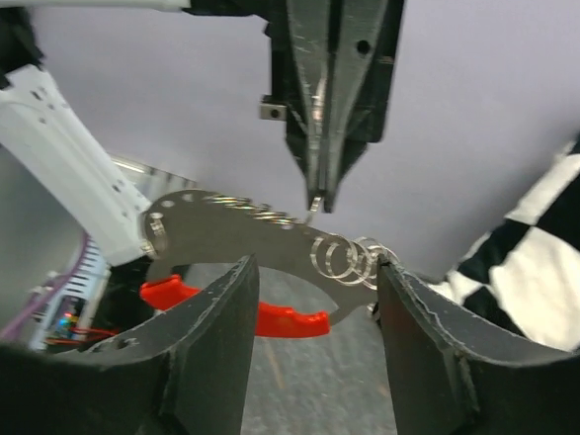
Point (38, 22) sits 63cm from the camera.
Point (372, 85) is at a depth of 24cm.
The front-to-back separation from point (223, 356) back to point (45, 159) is 31cm.
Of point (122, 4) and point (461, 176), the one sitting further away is point (461, 176).
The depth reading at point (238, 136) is 75cm.
